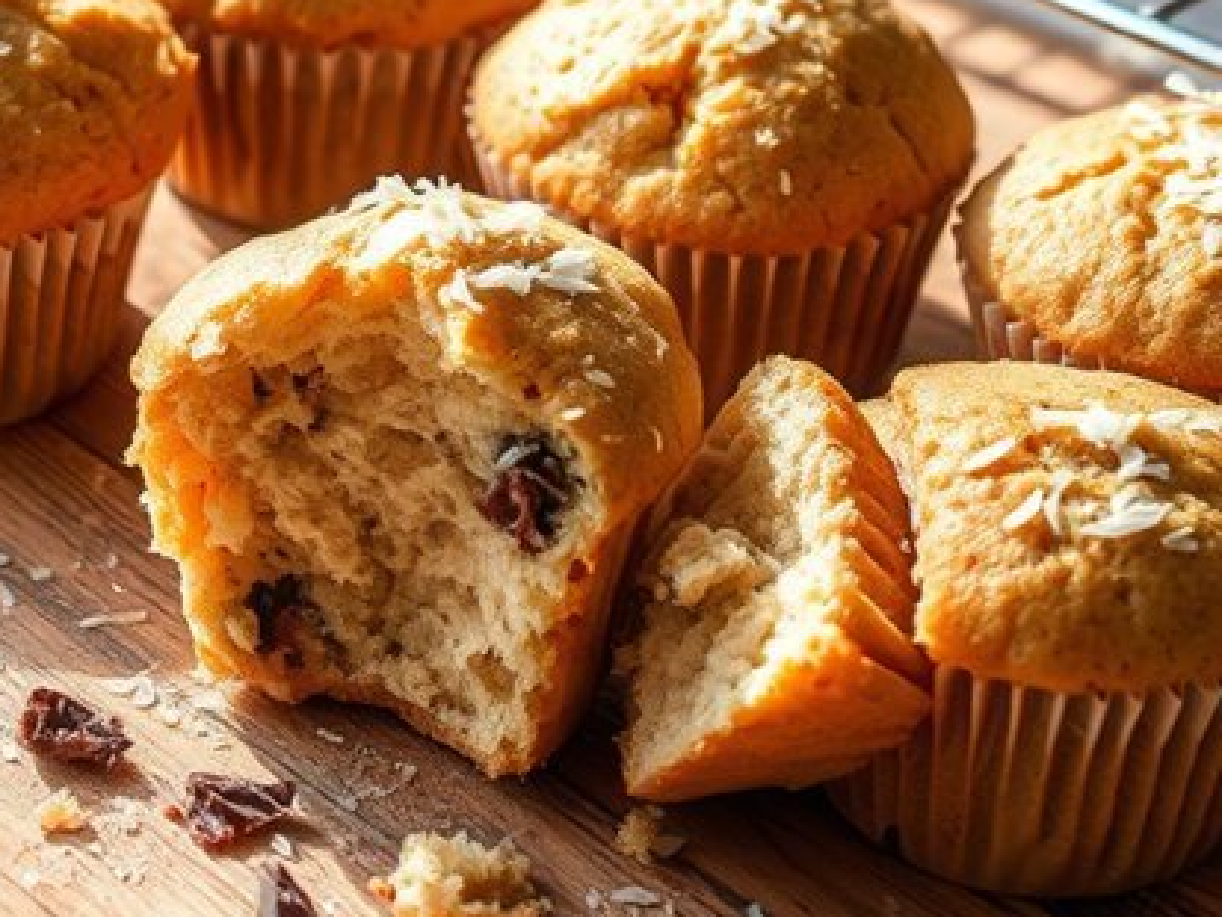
### How far into the scene is the muffin at [415, 459], counting from the camera? [centimeters]
61.6 centimeters

### For the log: distance between the pleated paper liner at [776, 291] and the muffin at [415, 459]? [centimeters]
6.5 centimeters

### Please report the distance between the lens and the spot at pixel [504, 661]. [centimeters]
60.6 centimeters

### the depth at the pleated paper liner at [776, 291]? [centimeters]
65.2 centimeters

### What distance is the spot at pixel [729, 113] from the camera at? [centimeters]
64.8 centimeters

### What's the distance to the spot at pixel [646, 13] from the camera position? [centimeters]
66.1 centimeters

### Any idea how far the spot at pixel [729, 113] is from the spot at pixel [504, 661]? [centimeters]
8.6 centimeters

